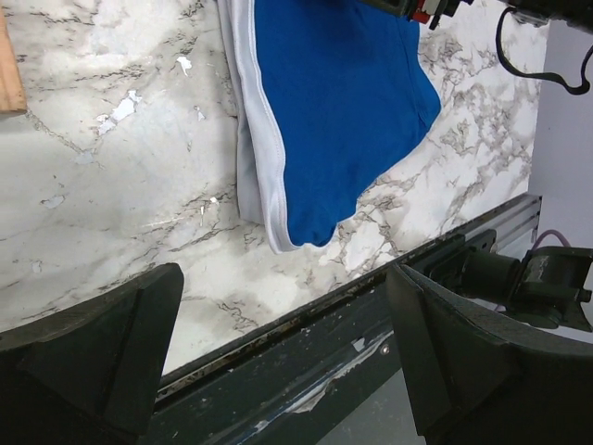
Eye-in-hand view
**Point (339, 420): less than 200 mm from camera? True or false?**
false

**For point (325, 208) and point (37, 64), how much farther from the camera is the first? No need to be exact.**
about 111 mm

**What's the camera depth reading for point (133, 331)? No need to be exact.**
about 105 mm

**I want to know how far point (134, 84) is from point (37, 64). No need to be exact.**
about 39 mm

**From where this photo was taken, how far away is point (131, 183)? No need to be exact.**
about 185 mm

